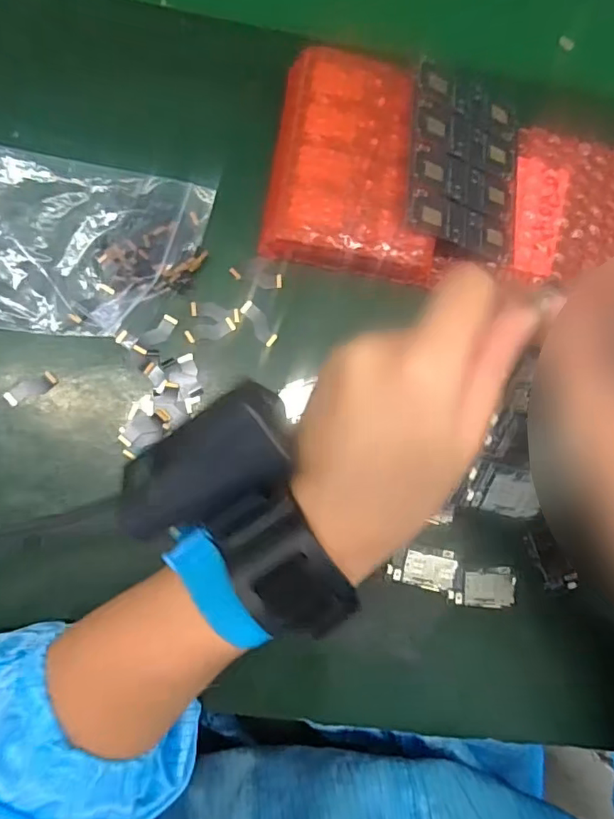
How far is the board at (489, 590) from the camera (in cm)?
30.0
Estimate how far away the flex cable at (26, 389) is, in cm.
28.7
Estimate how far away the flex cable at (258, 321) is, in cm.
30.4
